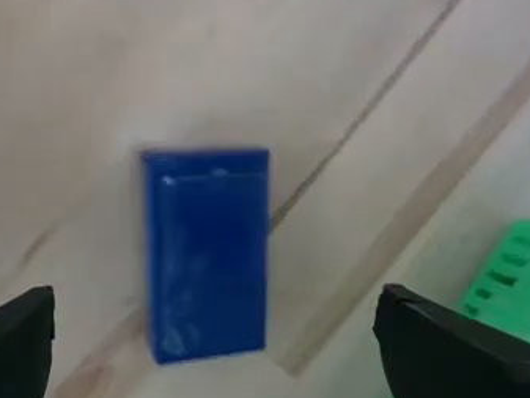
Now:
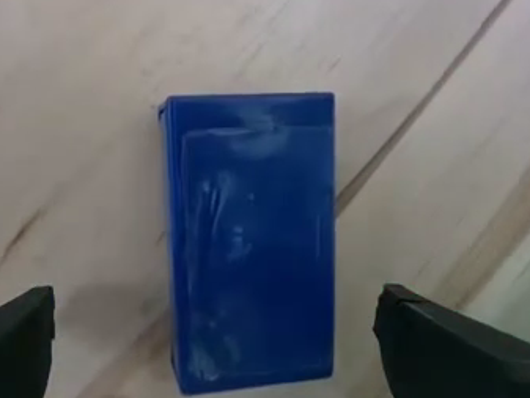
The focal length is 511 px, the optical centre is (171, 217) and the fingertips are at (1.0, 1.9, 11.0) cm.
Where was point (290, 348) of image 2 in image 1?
[234, 329]
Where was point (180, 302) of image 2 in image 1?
[156, 300]
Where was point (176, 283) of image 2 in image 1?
[154, 286]
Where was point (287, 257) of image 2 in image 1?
[234, 265]
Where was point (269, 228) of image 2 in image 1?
[222, 246]
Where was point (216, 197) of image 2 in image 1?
[183, 225]
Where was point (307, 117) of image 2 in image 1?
[250, 167]
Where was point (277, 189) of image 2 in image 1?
[228, 218]
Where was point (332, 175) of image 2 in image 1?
[267, 207]
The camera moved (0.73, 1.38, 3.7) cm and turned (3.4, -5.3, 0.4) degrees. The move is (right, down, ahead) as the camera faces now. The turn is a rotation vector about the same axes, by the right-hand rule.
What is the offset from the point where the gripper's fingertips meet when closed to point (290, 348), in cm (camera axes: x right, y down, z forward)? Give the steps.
Same point in image 1: (234, 329)
Lens distortion: small
Without the rotation = (234, 329) rotated by (-3.4, 5.3, -0.4) degrees = (285, 363)
Parallax in y = 363 − 348 = 15 px
Pixels from centre = 363 − 217 = 146 px
Depth = (focal length × move down − pixels from centre × move ahead) / parallax = (511 × 1.38 − 146 × 3.7) / 15 = (705.18 − 540.2) / 15 = 164.98 / 15 = 11.0 cm
Right of the camera = (x − centre x) × depth / focal length = (290 − 171) × 11.0 / 511 = 2.6 cm
Down from the camera = (y − centre y) × depth / focal length = (348 − 217) × 11.0 / 511 = 2.8 cm
From the fingertips = (right, down, depth) − fingertips = (2.6, 2.8, 11.0) − (1.0, 1.9, 11.0) = (1.6, 0.9, 0.0) cm
Between the fingers? yes
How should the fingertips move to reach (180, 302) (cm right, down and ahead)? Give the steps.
Same point in image 1: (156, 300)
Lens distortion: small
Without the rotation = (156, 300) rotated by (-3.4, 5.3, -0.4) degrees = (204, 332)
Parallax in y = 332 − 302 = 30 px
Pixels from centre = 332 − 217 = 115 px
Depth = (focal length × move down − pixels from centre × move ahead) / parallax = (511 × 1.38 − 115 × 3.7) / 30 = (705.18 − 425.5) / 30 = 279.68 / 30 = 9.3 cm
Right of the camera = (x − centre x) × depth / focal length = (180 − 171) × 9.3 / 511 = 0.2 cm
Down from the camera = (y − centre y) × depth / focal length = (302 − 217) × 9.3 / 511 = 1.5 cm
From the fingertips = (right, down, depth) − fingertips = (0.2, 1.5, 9.3) − (1.0, 1.9, 11.0) = (-0.8, -0.4, -1.7) cm
Between the fingers? yes
